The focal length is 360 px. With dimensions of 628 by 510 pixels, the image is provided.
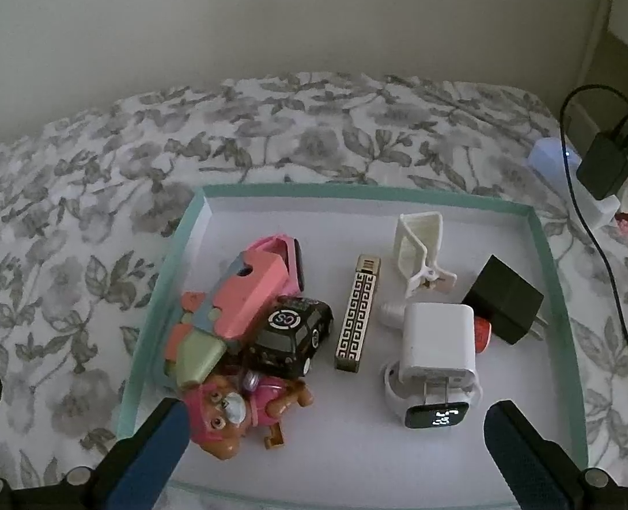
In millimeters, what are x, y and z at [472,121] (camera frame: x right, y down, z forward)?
(195, -175, 395)

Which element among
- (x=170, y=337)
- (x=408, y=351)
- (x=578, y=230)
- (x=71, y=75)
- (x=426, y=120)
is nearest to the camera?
(x=408, y=351)

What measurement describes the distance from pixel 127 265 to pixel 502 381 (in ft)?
1.05

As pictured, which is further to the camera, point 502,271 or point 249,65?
point 249,65

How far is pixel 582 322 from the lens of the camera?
22.8 centimetres

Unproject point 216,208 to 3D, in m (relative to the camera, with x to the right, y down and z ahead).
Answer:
(-0.088, -0.043, 0.314)

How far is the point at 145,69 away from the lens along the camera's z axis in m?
0.51

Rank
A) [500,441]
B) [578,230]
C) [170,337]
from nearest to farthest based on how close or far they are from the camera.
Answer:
[500,441] < [170,337] < [578,230]

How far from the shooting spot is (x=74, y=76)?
1.621ft

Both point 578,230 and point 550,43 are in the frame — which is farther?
point 550,43

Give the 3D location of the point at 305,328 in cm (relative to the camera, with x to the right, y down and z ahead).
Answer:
(-0.5, 4.1, 19.5)

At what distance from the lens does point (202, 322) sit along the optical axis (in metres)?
0.20

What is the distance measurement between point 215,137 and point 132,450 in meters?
0.38

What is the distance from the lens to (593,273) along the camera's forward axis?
0.833ft

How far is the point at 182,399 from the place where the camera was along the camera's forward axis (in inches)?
7.01

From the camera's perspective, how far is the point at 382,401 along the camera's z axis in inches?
8.12

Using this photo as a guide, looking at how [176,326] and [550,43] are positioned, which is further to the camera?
[550,43]

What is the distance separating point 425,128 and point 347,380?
302 millimetres

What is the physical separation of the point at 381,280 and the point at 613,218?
0.30m

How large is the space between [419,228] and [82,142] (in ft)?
1.69

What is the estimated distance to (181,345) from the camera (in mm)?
201

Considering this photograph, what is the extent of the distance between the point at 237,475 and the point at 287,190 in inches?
8.66

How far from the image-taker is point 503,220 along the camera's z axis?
280 millimetres
